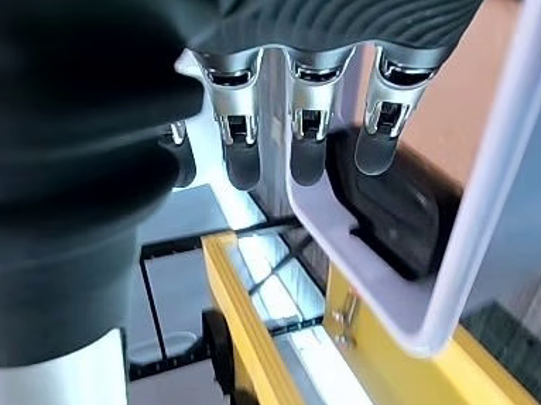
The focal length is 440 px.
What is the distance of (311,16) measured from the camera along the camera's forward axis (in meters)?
0.080

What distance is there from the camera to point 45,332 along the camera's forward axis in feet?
0.218

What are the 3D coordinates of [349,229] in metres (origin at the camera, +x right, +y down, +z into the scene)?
(0.112, 0.038, 0.621)

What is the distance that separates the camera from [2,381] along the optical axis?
0.069 meters

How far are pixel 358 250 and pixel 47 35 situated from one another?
0.568 metres

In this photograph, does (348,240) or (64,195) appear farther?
(348,240)

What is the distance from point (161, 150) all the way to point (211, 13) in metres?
0.020

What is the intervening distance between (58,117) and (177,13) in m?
0.019

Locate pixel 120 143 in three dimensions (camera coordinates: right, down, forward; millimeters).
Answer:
(-19, -7, 59)

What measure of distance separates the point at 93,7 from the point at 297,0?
1.40 inches

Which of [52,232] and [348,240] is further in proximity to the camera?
[348,240]

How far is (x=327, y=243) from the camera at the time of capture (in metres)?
0.615

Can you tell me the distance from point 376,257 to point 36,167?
1.812 ft

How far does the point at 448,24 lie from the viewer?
0.090 m

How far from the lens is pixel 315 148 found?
182mm

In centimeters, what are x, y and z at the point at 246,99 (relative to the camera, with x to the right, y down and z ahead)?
(-0.8, -3.4, 15.8)

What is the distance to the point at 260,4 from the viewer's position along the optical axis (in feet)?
0.238

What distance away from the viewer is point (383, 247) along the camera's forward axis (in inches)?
22.34

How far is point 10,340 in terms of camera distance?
65 millimetres

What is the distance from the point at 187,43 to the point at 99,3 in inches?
0.52
